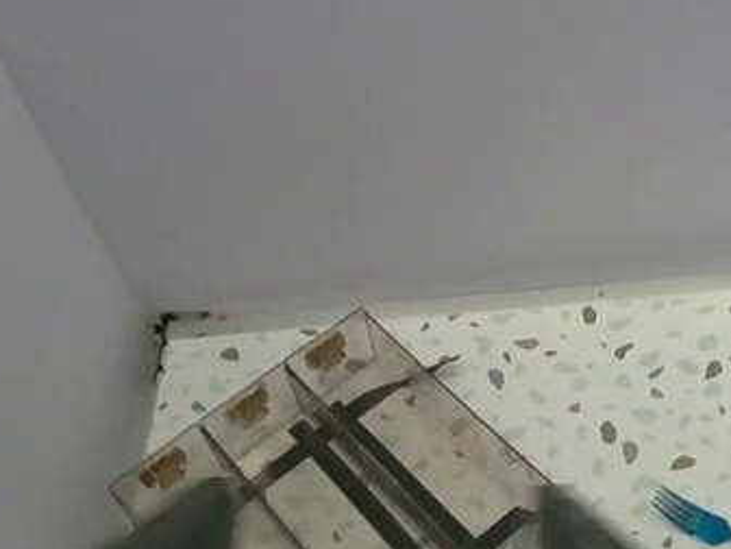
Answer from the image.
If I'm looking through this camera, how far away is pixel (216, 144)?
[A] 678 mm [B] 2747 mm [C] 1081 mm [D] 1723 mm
[A]
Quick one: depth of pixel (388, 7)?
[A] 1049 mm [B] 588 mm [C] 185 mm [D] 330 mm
[B]
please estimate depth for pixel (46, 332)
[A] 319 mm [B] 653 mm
[B]
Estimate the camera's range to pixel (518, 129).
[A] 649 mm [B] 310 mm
[A]
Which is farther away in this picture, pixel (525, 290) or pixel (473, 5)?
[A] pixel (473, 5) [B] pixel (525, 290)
[B]
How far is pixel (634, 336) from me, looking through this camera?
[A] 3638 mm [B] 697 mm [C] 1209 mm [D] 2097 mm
[B]
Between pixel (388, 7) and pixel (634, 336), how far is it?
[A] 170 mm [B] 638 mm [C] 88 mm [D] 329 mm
[D]
